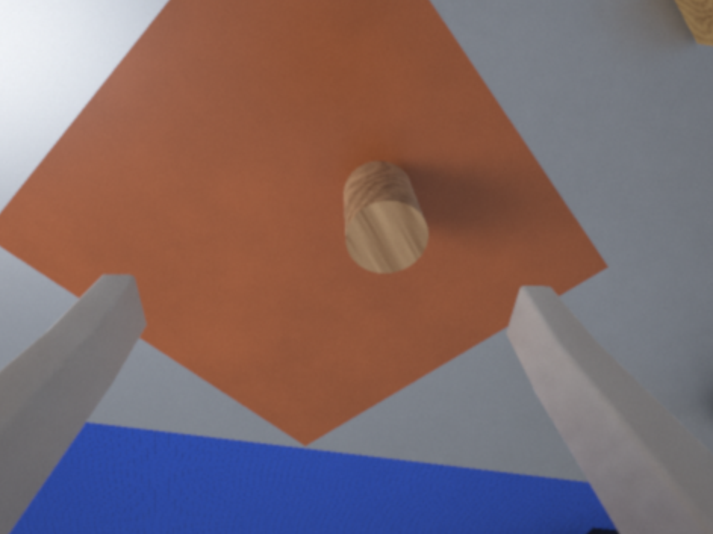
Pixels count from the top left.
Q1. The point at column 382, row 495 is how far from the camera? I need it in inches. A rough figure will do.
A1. 67 inches

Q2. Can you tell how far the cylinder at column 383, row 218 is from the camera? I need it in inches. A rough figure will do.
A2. 8 inches

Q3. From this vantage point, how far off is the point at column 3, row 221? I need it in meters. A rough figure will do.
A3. 0.25 meters

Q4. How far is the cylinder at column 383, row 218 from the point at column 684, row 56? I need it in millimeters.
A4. 171 millimeters

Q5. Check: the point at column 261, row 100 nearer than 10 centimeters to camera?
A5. nope

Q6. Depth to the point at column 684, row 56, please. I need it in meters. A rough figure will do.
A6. 0.22 meters

